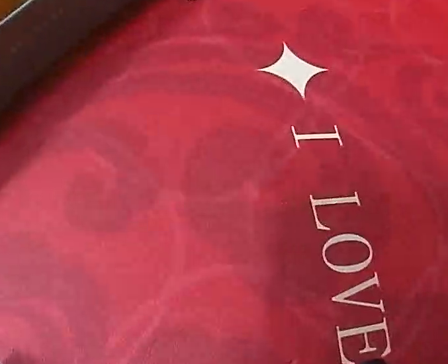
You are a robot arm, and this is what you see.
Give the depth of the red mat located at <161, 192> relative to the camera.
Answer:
0.128 metres.
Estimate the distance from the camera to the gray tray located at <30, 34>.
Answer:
0.125 metres.
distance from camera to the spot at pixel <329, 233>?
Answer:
0.127 metres.
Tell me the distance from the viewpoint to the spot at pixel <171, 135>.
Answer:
0.138 metres.
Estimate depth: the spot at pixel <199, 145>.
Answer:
0.137 metres.
